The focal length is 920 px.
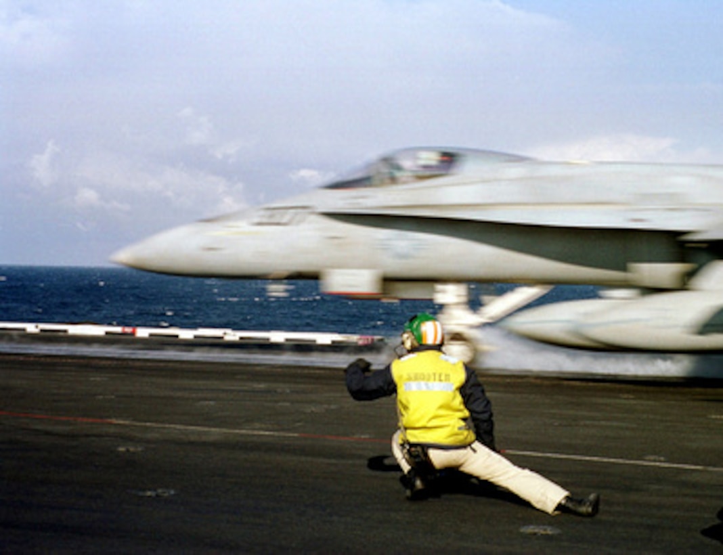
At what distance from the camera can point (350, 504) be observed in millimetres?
7039

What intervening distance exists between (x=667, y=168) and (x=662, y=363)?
6.67 m

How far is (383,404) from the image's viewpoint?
13.7 m

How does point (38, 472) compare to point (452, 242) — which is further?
point (452, 242)

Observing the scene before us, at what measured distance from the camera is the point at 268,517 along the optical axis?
658cm

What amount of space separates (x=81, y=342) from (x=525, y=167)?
16244mm

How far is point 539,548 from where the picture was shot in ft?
19.3

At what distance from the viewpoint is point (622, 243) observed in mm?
16906

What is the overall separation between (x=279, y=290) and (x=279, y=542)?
493 inches

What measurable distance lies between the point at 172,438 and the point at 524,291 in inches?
389

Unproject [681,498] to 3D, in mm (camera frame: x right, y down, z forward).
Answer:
(2562, 1771, 7387)

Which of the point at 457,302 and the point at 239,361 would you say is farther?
the point at 239,361

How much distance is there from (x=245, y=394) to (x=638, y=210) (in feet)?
24.9

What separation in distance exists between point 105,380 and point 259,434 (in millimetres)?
7065

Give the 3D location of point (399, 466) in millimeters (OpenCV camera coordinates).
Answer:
(350, 1760, 8578)

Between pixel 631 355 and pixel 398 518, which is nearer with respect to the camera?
pixel 398 518

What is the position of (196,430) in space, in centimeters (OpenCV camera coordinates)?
(-192, 178, 1073)

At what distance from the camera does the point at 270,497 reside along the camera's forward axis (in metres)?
7.24

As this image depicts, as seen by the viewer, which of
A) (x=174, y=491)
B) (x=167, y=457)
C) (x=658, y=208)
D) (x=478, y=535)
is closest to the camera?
(x=478, y=535)

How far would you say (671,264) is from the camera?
16812 mm

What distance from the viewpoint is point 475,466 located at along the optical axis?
22.4ft

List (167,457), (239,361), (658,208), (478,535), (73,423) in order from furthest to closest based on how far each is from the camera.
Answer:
(239,361) > (658,208) > (73,423) > (167,457) > (478,535)

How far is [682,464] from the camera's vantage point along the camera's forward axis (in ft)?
29.3
